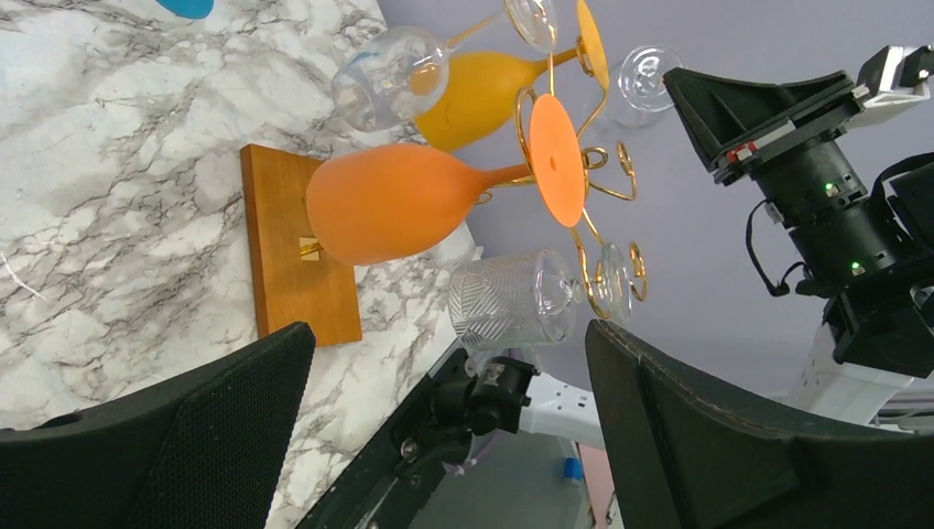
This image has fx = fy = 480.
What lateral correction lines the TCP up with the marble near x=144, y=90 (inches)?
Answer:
11.1 inches left
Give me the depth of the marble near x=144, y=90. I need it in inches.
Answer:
about 16.5 inches
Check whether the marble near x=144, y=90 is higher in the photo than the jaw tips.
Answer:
yes
